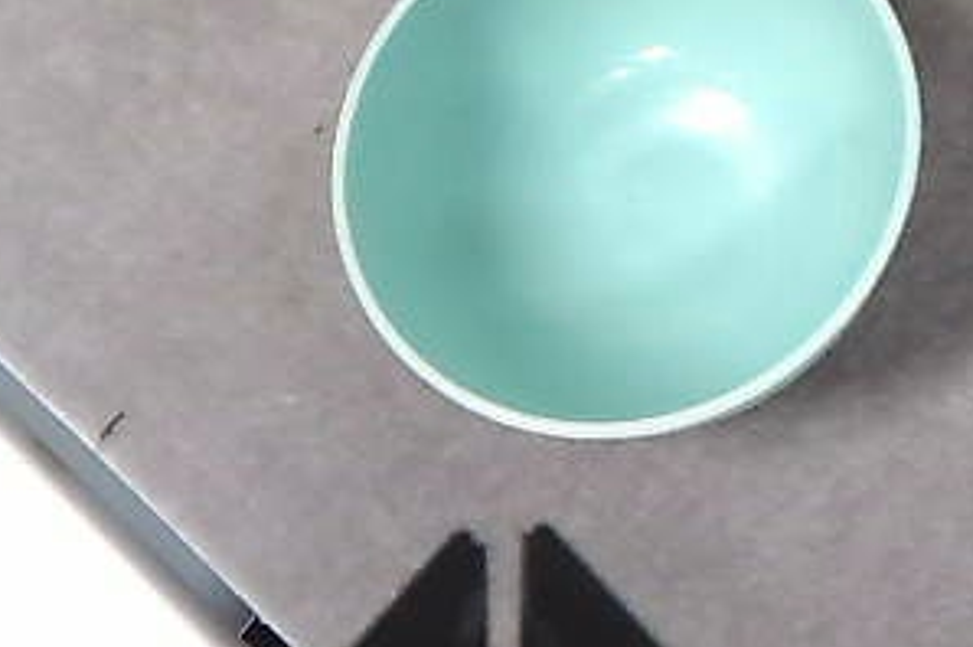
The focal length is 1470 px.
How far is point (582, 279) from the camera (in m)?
0.34
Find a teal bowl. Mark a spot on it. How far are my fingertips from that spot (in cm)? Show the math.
Where the fingertips would meet: at (508, 578), depth ≈ 12.3 cm
Teal bowl: at (625, 148), depth ≈ 34.5 cm
Ahead = object depth − fingertip depth = 34.5 − 12.3 = 22.2 cm
Right of the fingertips ≈ 2.9 cm
Down from the fingertips ≈ -4.8 cm
Total distance = √(ahead² + right² + down²) = √(22.2² + 2.9² + (-4.8)²) = 22.9 cm
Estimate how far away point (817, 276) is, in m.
0.30
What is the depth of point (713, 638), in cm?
31.2
